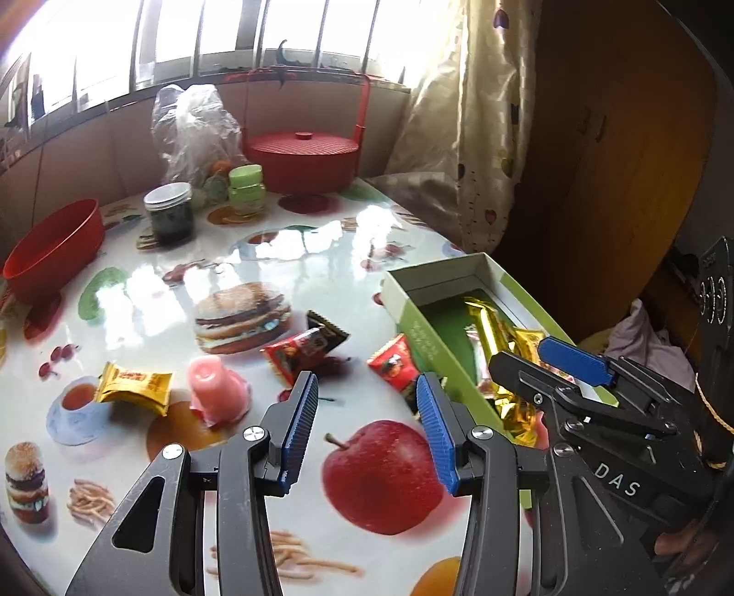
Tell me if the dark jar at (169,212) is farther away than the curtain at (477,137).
nope
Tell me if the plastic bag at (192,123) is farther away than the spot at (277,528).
yep
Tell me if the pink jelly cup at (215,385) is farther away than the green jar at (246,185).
nope
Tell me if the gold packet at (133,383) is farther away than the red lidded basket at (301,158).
nope
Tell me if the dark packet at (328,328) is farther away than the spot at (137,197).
nope
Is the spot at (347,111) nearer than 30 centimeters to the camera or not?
nope
